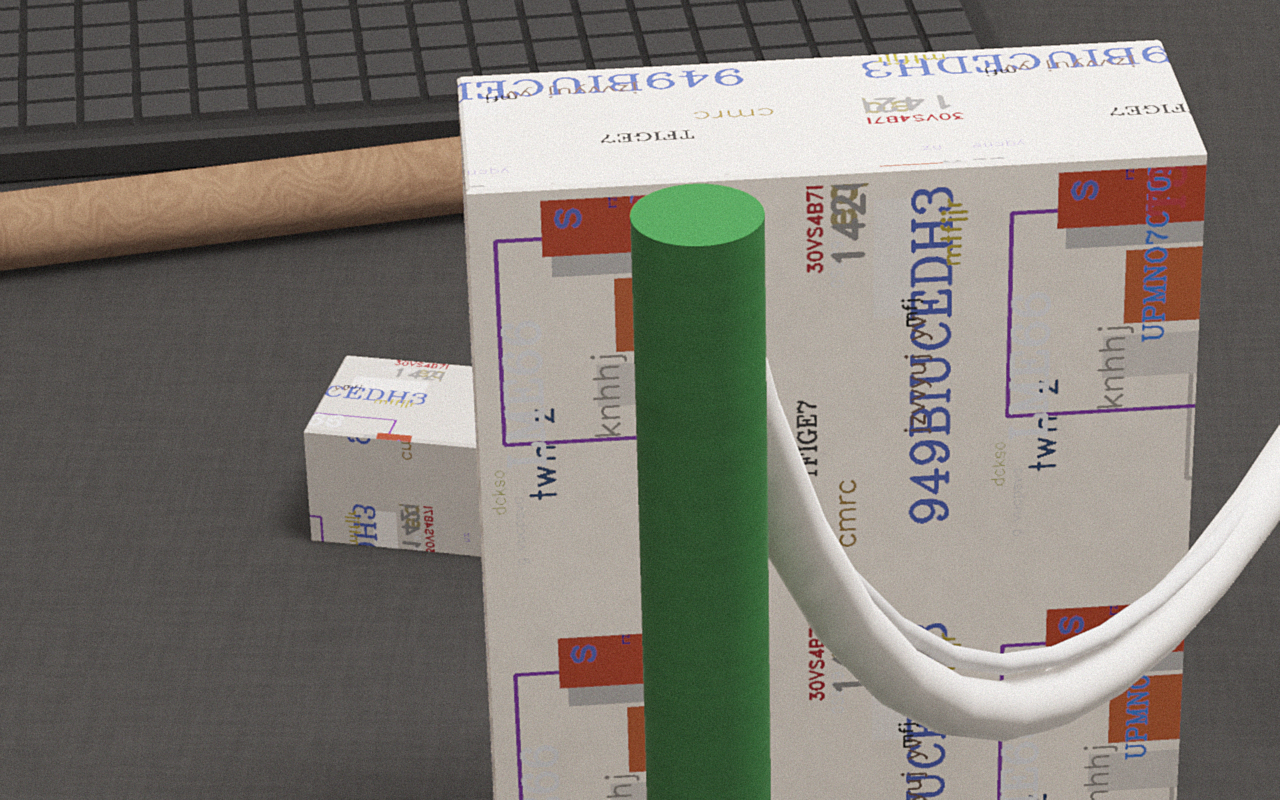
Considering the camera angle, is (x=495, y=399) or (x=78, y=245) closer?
(x=495, y=399)

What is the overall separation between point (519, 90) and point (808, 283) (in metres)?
0.082

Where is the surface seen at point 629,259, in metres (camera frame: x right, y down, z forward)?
(-0.002, -0.031, 0.934)

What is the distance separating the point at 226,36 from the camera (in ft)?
4.823

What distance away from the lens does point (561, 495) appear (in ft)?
3.159

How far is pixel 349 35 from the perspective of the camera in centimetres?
146.8

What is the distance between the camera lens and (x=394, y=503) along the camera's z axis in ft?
3.950

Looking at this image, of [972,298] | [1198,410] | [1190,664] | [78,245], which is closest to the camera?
[972,298]

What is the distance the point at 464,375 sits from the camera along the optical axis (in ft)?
4.011

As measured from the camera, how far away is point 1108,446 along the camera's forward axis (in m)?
0.967

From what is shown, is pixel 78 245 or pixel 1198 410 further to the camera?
pixel 78 245

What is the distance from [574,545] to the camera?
3.181ft

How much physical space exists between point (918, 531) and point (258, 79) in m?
0.522

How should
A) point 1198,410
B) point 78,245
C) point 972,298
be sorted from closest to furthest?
1. point 972,298
2. point 1198,410
3. point 78,245

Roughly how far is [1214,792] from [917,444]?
0.611 feet

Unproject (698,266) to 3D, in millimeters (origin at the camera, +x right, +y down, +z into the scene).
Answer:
(8, -18, 574)

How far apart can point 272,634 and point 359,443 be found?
0.198 feet

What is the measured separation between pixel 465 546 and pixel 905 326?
0.286 metres

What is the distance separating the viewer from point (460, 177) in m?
1.372

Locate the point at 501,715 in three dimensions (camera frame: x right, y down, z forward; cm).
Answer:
(-3.2, 7.3, 99.1)

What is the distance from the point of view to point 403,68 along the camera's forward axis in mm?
1445
